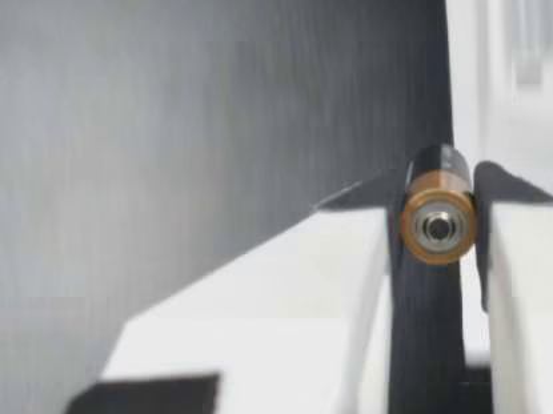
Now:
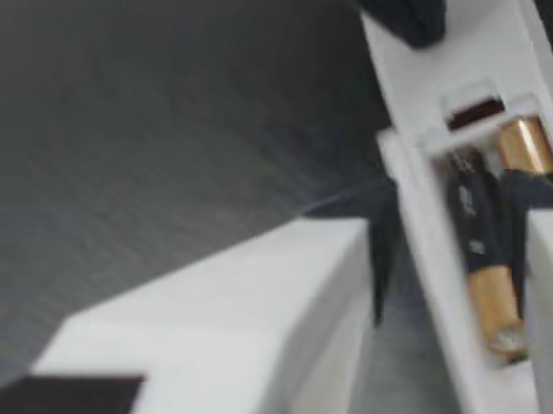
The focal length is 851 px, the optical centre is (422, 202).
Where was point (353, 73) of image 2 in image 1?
out of view
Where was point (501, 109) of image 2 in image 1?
out of view
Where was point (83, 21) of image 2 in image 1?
out of view
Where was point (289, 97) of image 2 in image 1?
out of view
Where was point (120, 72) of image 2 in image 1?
out of view
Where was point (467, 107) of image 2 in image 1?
out of view
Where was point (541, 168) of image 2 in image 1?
out of view
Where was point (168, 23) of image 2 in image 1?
out of view
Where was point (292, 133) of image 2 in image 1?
out of view
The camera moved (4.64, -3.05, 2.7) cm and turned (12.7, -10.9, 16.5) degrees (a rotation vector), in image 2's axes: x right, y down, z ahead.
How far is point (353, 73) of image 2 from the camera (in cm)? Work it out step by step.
In image 1: out of view, so can't triangulate
Depth by eye ≈ 25.5 cm
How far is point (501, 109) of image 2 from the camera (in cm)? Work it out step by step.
In image 1: out of view, so can't triangulate
Depth by eye ≈ 21.1 cm
